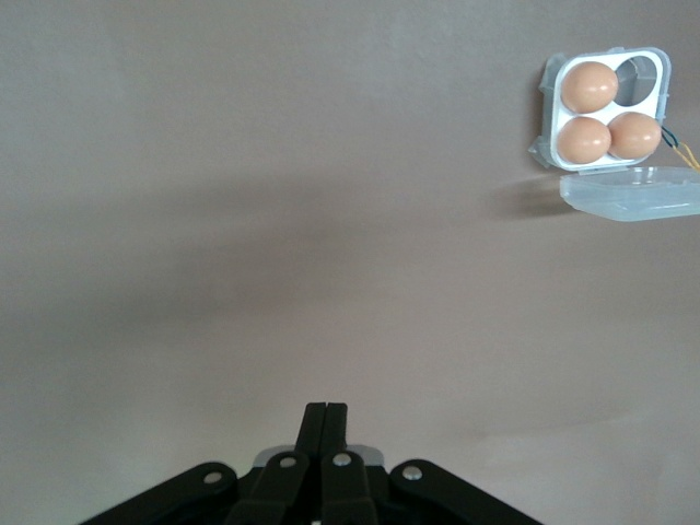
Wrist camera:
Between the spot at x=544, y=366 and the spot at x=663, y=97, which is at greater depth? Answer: the spot at x=544, y=366
